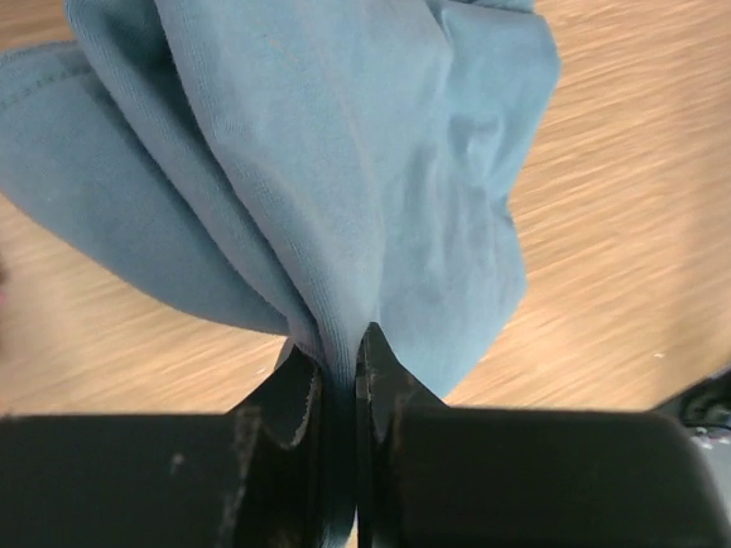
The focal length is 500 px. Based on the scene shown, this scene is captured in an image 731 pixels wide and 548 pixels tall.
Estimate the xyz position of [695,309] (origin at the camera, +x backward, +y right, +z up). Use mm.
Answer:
(-522, 345, -38)

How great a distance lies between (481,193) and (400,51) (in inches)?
3.74

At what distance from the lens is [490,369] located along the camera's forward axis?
0.414 metres

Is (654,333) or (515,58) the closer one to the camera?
(515,58)

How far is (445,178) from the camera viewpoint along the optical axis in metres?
0.252

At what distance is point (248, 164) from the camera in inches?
4.61

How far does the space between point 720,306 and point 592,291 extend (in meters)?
0.231

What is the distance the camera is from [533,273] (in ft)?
1.239

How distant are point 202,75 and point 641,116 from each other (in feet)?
1.088

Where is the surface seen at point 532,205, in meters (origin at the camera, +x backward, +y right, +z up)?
(-0.342, 0.114, 0.047)

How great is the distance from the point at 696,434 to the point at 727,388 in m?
0.078

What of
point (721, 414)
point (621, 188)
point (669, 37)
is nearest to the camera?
point (669, 37)

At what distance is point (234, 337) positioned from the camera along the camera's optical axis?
288mm

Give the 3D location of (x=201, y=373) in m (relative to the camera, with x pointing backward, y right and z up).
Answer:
(-0.290, -0.097, -0.058)

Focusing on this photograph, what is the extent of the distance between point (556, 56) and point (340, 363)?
0.762 ft

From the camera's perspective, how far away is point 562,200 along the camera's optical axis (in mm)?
353

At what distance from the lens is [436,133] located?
242mm

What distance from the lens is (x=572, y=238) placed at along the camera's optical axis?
0.378 meters

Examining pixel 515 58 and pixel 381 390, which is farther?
pixel 515 58

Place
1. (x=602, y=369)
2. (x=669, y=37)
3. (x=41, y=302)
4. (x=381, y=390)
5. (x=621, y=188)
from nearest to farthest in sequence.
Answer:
(x=381, y=390)
(x=41, y=302)
(x=669, y=37)
(x=621, y=188)
(x=602, y=369)

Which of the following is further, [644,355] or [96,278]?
[644,355]

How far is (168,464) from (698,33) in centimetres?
42.2

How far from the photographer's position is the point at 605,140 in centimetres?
34.3
